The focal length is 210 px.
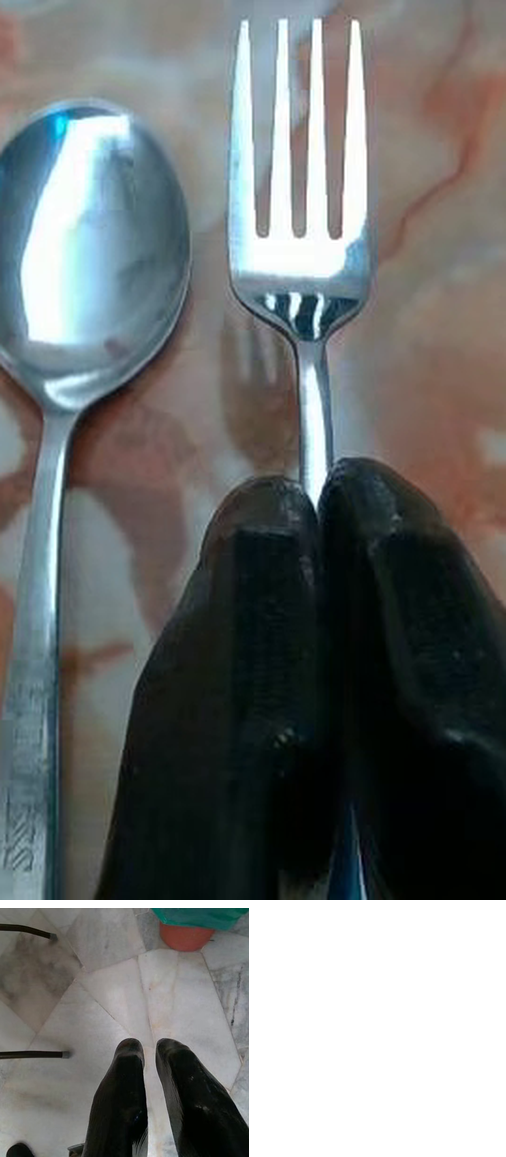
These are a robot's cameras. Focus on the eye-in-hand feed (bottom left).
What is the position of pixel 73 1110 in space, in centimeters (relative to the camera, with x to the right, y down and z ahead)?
(-16.2, 24.4, 66.2)

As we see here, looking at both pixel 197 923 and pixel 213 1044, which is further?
pixel 213 1044

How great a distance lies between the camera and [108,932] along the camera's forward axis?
0.809 metres

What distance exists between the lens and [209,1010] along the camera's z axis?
71.0 cm

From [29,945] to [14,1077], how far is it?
511 millimetres

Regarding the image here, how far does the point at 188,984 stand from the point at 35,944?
611mm

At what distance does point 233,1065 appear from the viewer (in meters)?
0.661

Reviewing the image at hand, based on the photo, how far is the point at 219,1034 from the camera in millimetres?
688

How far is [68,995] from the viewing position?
757 mm

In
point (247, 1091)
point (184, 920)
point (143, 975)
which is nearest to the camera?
point (184, 920)

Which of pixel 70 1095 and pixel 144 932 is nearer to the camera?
pixel 70 1095

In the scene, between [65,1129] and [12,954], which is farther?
[12,954]

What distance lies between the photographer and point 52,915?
2.790 ft

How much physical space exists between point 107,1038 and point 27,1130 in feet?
1.245

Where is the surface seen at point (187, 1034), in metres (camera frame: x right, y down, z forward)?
(0.210, 0.007, 0.694)

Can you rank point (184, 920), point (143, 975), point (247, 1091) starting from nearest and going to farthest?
point (184, 920) < point (247, 1091) < point (143, 975)

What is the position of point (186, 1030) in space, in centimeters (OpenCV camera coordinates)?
(20.6, -0.5, 69.8)

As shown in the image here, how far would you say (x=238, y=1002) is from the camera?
2.331 feet

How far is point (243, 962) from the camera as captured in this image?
0.745 metres

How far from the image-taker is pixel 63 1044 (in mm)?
716

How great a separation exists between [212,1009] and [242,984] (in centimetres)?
14.4

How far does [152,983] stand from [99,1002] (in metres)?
0.200

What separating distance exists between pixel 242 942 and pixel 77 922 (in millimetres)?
639
